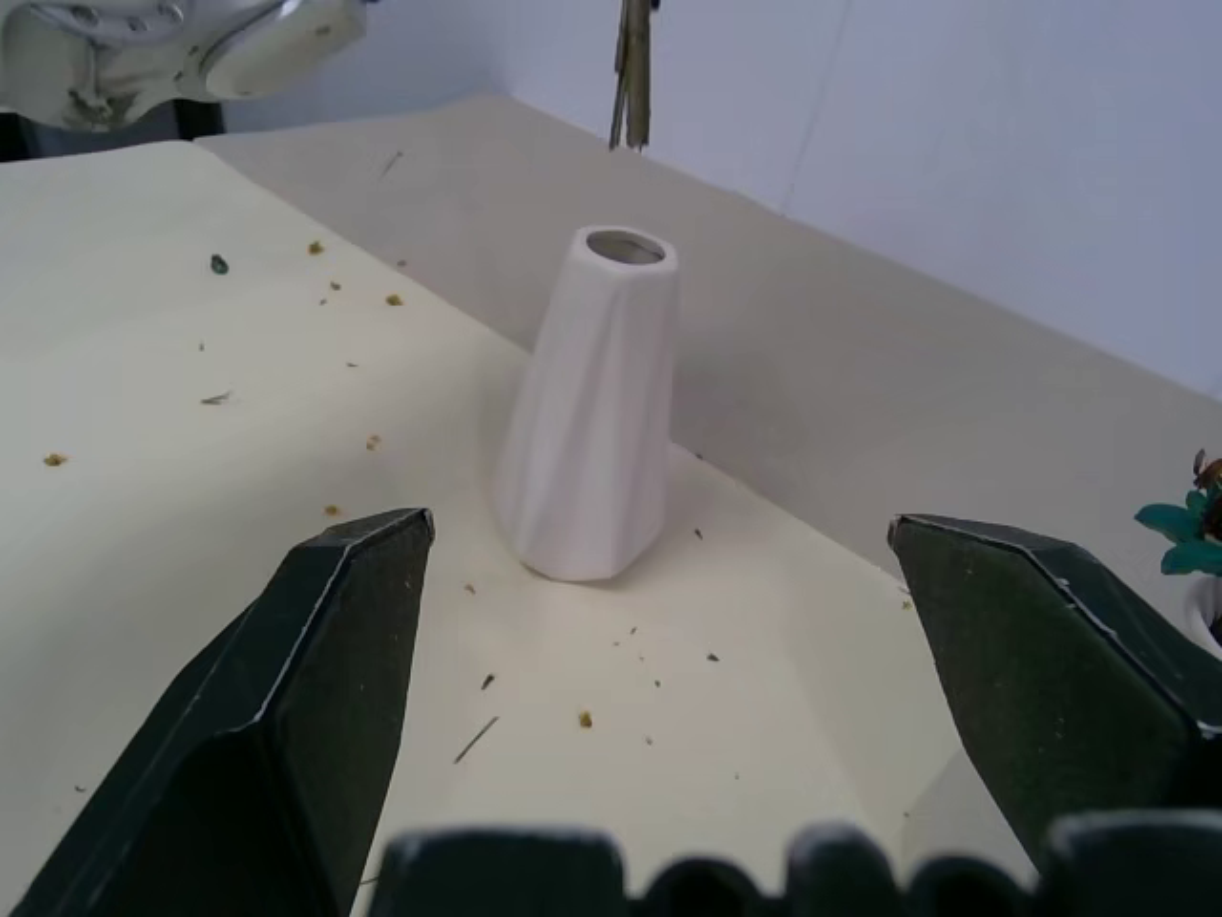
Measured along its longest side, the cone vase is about 15.0 cm.
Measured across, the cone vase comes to 6.3 cm.
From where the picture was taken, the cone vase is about 29.2 cm away.
